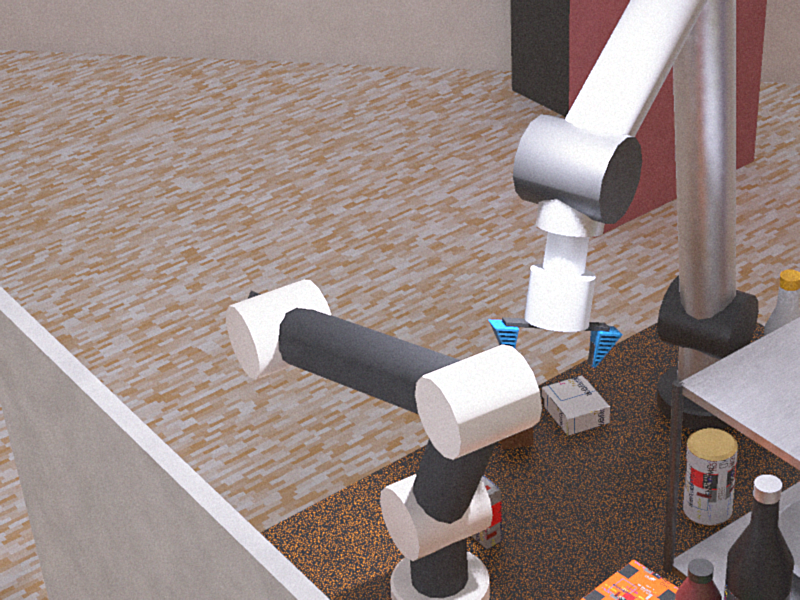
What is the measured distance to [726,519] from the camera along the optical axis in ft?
7.055

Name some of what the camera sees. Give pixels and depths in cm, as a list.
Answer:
- box (575, 405): 233.5 cm
- bottle (761, 551): 179.1 cm

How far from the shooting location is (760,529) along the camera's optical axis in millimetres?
1784

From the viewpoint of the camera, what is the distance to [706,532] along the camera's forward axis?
214.0cm

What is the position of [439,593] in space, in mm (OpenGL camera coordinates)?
(50, -373, -2011)

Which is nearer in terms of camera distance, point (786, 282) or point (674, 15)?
point (674, 15)

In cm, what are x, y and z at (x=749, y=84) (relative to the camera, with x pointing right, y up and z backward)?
(94.2, 58.1, -426.6)

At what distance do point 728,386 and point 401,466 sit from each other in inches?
22.35

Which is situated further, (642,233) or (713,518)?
(642,233)

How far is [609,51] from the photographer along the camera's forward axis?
182.2cm

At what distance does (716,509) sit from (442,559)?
0.405 metres

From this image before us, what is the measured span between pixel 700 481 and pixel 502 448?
0.323 m

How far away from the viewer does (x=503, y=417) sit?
1.728 metres

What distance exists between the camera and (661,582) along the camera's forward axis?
1971 millimetres

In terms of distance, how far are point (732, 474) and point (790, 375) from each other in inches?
9.58

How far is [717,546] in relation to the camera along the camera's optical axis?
2.098 meters

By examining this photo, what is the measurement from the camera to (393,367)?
180.7 centimetres

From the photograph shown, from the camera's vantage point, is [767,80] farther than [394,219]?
Yes
